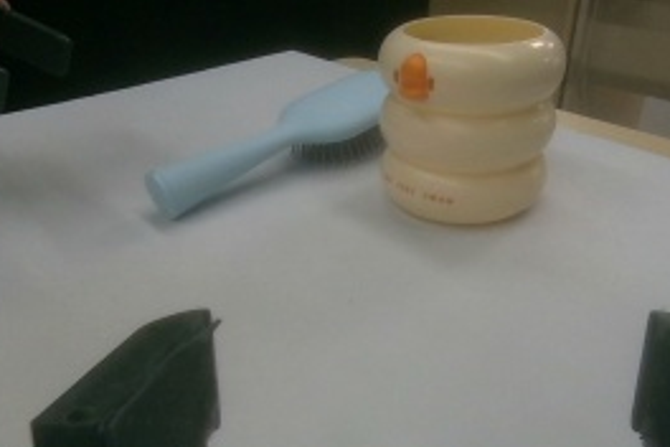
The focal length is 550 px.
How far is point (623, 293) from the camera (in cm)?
27.5
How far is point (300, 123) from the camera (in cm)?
37.6
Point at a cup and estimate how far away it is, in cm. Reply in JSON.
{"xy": [473, 67], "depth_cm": 26.8}
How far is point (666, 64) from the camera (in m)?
1.502
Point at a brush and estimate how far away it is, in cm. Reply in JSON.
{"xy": [328, 123], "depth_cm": 37.4}
